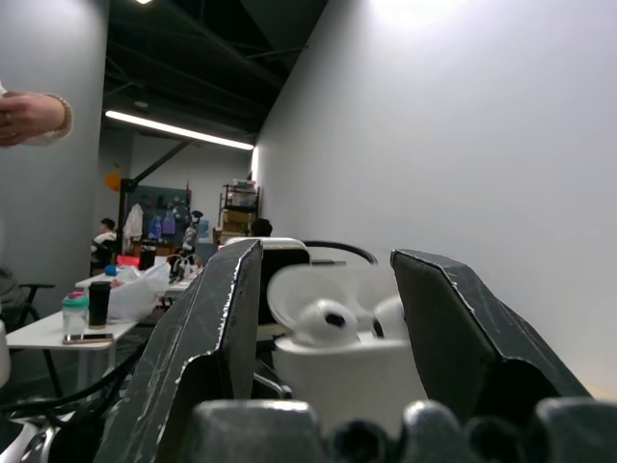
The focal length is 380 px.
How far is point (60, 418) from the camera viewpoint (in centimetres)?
26.4

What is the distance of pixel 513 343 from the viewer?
2.39 inches

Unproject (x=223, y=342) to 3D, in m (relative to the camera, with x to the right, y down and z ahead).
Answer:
(-0.012, 0.018, 0.058)

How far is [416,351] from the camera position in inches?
3.44

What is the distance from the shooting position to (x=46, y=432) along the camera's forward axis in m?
0.254

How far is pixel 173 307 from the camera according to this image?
6.8 centimetres

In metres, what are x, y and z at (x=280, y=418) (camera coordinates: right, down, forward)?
(-0.003, 0.021, 0.042)

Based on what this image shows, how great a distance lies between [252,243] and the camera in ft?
0.279

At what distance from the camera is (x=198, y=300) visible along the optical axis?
0.066 m

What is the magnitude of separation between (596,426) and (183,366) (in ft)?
0.173

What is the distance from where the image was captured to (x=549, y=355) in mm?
60

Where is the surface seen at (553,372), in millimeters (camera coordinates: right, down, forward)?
(38, 22, 58)

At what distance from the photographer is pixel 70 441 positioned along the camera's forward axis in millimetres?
251
